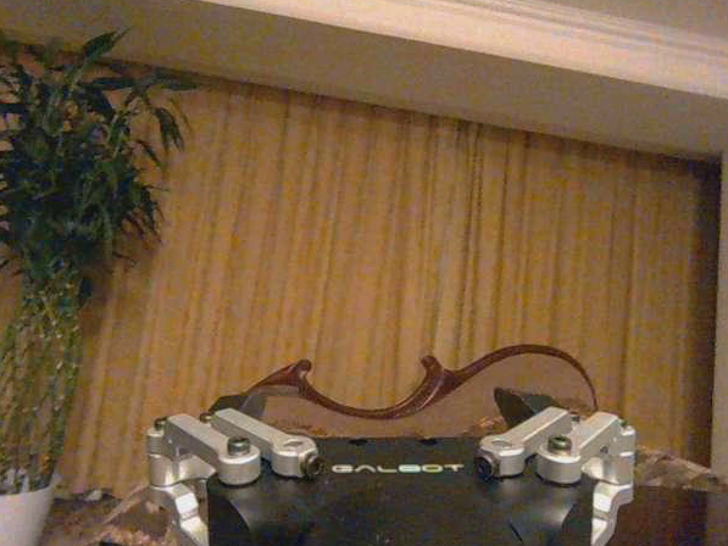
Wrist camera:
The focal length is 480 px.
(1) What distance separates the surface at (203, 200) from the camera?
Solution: 2.57m
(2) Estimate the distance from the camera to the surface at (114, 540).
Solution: 1.00m
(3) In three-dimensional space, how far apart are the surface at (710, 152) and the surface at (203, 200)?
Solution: 2.86m
